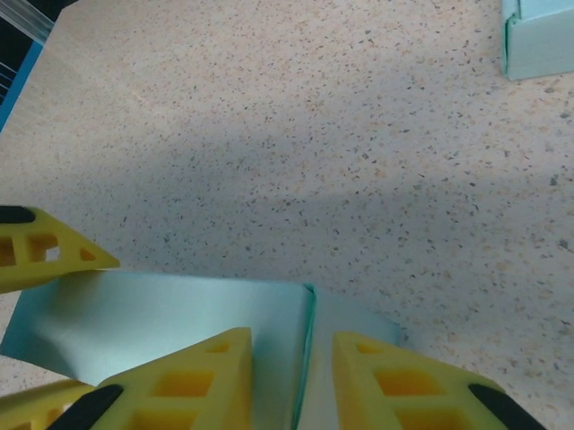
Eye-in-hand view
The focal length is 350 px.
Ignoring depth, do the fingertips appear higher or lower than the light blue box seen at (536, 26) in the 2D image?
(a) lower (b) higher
(a)

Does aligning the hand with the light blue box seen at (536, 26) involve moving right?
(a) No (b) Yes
(b)

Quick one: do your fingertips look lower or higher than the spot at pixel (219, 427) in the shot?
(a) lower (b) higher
(b)

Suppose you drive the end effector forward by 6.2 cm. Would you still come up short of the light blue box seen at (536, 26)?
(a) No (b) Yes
(b)

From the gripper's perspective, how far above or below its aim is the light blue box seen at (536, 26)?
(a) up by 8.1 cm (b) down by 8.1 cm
(a)

